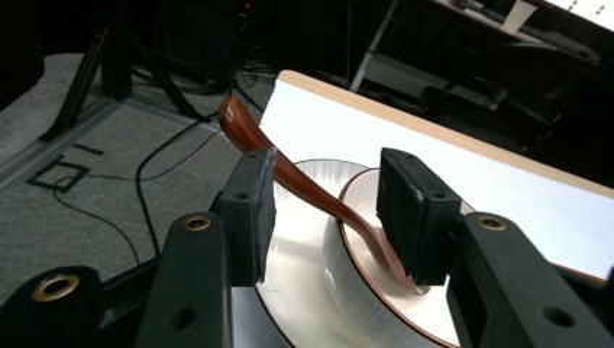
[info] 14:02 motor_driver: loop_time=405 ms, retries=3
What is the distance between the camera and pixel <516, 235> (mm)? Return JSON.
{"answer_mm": 67}
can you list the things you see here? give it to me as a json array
["spoon", "bowl", "plate", "table", "gripper fingers", "cables", "carpet"]
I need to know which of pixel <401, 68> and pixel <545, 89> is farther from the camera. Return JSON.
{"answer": "pixel <401, 68>"}
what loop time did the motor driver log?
the motor driver logged a loop time of 405 ms.
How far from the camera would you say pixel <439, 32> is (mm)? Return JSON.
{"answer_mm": 1897}
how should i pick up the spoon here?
gently, by its handle
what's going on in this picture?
a dark gripper is positioned around a brown spoon that rests in a white bowl, with a larger white dish beneath it on a light table.
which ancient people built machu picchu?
the inca
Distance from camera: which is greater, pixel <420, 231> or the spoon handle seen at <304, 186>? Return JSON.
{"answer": "spoon handle seen at <304, 186>"}
